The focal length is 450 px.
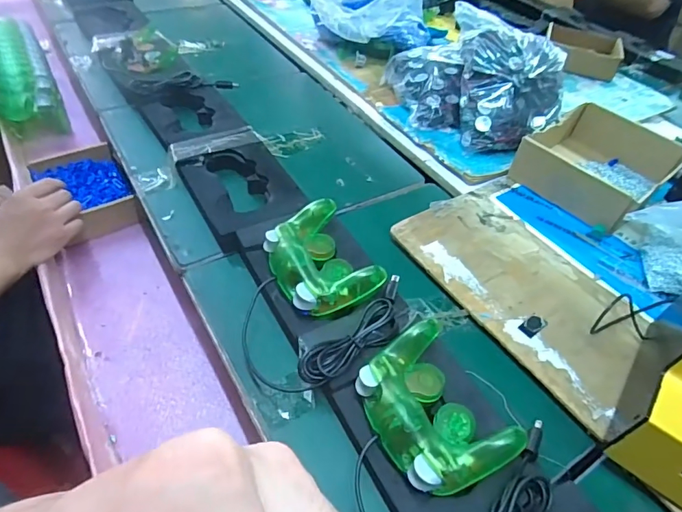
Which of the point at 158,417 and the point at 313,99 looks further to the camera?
the point at 313,99

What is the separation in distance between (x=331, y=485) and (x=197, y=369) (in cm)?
24.2

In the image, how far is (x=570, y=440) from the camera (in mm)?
432

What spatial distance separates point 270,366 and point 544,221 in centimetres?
43.5

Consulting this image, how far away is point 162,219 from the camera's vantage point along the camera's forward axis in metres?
0.603

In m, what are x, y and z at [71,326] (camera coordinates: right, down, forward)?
(-0.347, 0.091, 0.576)

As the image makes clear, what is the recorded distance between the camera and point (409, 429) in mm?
363

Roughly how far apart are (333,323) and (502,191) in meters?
0.369

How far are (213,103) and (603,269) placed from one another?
642 millimetres

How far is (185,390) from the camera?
0.539 m

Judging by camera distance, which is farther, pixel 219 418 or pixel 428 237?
pixel 428 237

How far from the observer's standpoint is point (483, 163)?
0.720 meters

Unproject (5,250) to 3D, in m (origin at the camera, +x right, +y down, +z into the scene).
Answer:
(-0.406, -0.006, 0.541)

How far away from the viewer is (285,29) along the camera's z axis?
1.042m

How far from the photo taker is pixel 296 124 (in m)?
0.815

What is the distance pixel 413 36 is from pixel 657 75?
2.033 feet

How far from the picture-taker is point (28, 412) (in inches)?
25.86

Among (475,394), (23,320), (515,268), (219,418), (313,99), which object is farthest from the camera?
(313,99)

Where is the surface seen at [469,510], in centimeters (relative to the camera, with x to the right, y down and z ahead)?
(10.1, 20.1, 35.2)

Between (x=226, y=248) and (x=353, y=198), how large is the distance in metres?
0.204

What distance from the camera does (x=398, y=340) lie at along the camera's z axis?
42.4cm

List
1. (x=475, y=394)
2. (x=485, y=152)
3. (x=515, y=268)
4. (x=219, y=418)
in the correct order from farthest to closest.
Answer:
(x=485, y=152) > (x=515, y=268) > (x=219, y=418) > (x=475, y=394)

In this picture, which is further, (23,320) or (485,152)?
(485,152)
